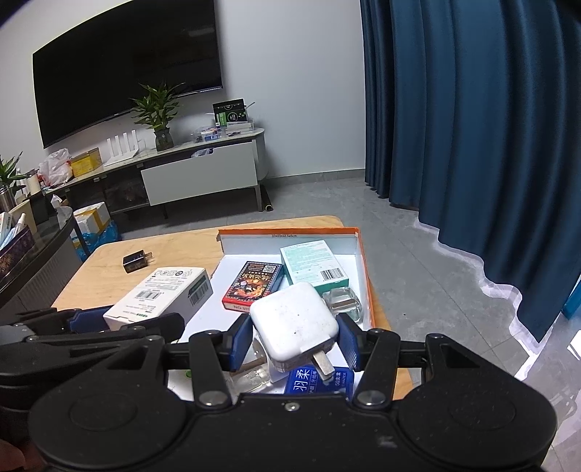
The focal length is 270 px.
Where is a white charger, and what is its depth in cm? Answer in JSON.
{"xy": [297, 328], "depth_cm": 12.6}
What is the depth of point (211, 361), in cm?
7.6
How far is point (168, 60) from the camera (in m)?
1.151
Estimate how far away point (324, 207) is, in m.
1.522
